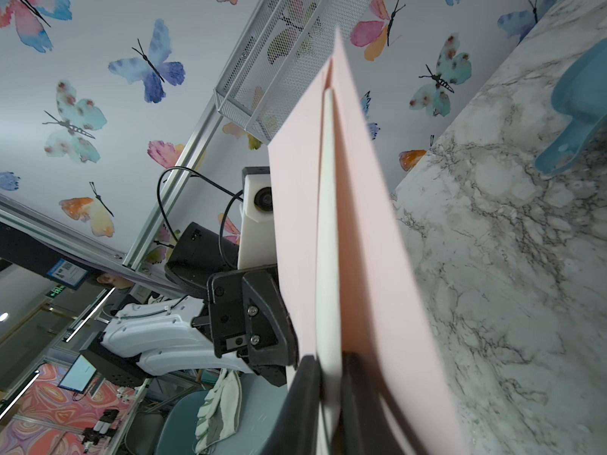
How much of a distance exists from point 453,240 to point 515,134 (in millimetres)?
171

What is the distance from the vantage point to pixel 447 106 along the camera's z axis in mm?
550

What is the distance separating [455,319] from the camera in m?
0.293

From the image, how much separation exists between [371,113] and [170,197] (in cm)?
47.8

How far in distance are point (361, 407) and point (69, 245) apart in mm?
766

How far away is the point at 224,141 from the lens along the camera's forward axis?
588 millimetres

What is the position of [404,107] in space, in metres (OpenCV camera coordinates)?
(0.227, -0.250, 0.552)

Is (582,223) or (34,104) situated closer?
(582,223)

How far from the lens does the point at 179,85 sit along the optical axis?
542mm

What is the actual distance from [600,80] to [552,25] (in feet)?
0.671

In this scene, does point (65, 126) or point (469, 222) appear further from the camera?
point (65, 126)

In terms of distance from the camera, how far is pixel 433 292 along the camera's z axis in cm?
33.8

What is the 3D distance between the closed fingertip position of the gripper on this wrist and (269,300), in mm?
69

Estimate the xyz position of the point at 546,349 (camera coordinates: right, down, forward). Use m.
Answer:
(0.215, 0.100, 0.209)

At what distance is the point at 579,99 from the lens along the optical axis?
27.4 centimetres

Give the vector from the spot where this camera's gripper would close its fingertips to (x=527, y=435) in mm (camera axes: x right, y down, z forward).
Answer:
(175, 109, 100)

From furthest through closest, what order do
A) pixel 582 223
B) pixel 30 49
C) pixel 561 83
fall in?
pixel 30 49, pixel 561 83, pixel 582 223

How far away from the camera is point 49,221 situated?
61.8cm

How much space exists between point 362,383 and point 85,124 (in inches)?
28.30

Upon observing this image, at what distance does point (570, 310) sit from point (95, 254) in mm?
826

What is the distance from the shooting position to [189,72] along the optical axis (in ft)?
1.746

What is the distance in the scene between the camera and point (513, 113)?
0.370m

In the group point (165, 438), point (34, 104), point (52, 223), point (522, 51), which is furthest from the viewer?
point (165, 438)

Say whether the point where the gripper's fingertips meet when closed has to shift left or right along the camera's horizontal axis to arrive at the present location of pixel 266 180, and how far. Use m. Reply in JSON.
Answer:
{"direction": "left", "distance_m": 0.032}

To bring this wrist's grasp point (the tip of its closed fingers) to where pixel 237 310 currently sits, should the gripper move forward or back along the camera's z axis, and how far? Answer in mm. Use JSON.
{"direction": "forward", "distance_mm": 88}

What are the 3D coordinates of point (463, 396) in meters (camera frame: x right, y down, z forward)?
(0.164, 0.160, 0.248)
